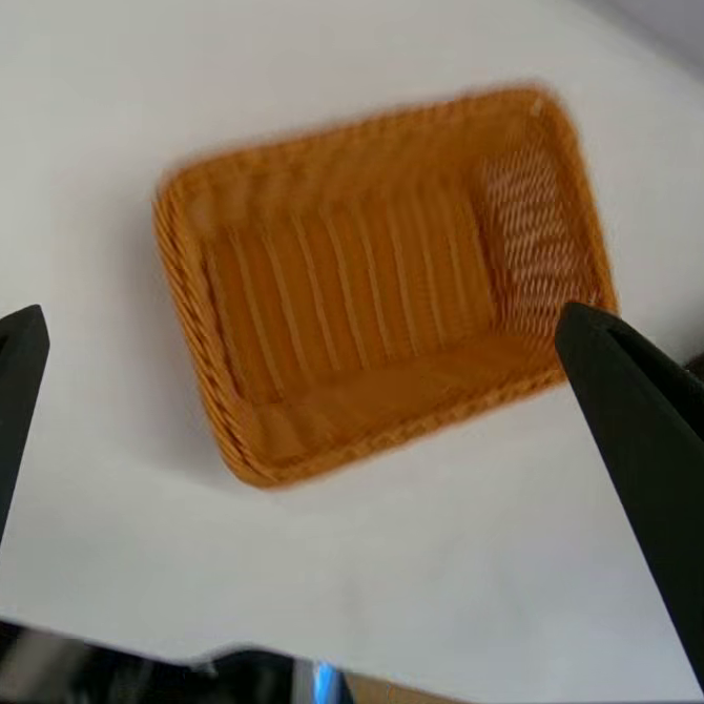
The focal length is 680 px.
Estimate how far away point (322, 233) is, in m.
0.475
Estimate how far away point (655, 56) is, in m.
0.585
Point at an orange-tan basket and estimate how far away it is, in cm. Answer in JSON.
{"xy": [380, 246], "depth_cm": 48.9}
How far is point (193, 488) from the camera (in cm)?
46.1
